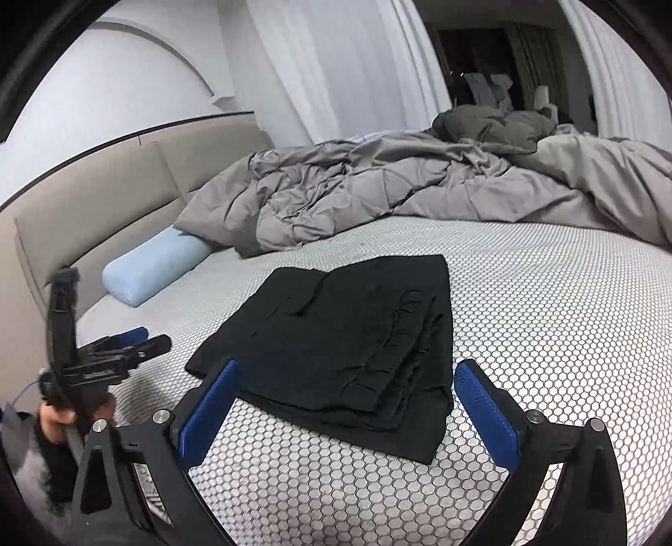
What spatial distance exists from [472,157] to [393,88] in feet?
4.236

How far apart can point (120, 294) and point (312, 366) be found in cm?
89.0

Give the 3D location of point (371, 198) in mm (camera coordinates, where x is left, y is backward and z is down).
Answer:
(-78, -693, -254)

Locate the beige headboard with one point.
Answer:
[105, 210]

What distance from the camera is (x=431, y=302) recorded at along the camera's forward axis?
11.39 inches

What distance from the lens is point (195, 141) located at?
132.5 cm

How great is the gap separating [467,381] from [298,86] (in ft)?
7.036

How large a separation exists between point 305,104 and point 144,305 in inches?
68.37

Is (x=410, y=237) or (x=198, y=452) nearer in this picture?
(x=198, y=452)

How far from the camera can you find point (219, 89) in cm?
143.1

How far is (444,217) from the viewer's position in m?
0.587

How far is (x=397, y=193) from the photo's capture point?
0.672 metres

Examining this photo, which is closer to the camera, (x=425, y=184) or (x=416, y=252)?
(x=416, y=252)

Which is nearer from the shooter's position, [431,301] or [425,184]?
[431,301]

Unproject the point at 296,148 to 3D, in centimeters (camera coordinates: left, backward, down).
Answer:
(18.8, -92.9, -57.2)

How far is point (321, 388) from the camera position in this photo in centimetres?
22.1

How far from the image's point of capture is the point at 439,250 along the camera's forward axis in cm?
46.5

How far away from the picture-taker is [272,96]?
162.2cm
